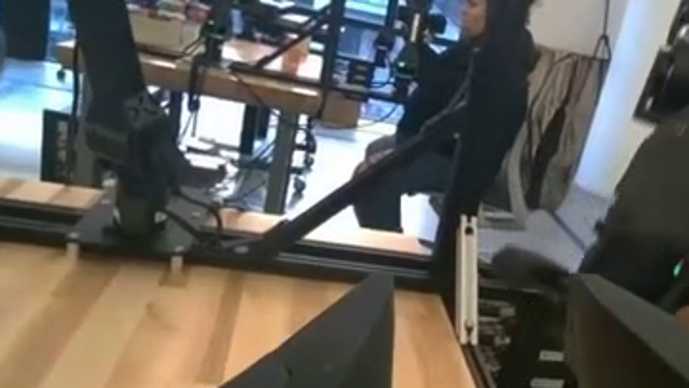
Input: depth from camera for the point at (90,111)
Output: about 0.679 meters
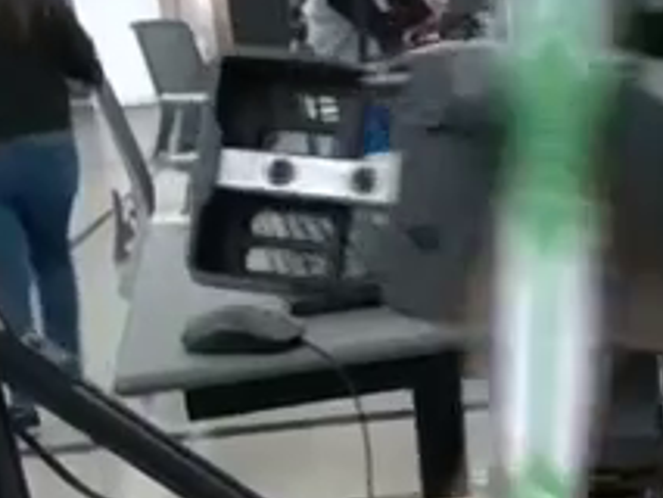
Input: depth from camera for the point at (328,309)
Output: about 1.043 meters
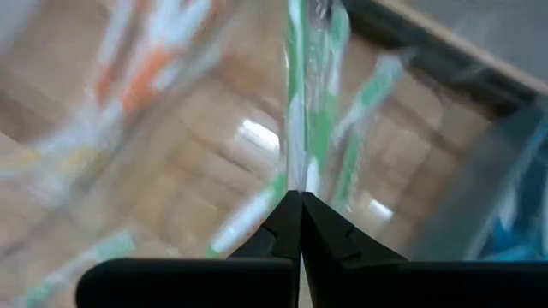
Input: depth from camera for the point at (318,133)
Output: about 0.216 meters
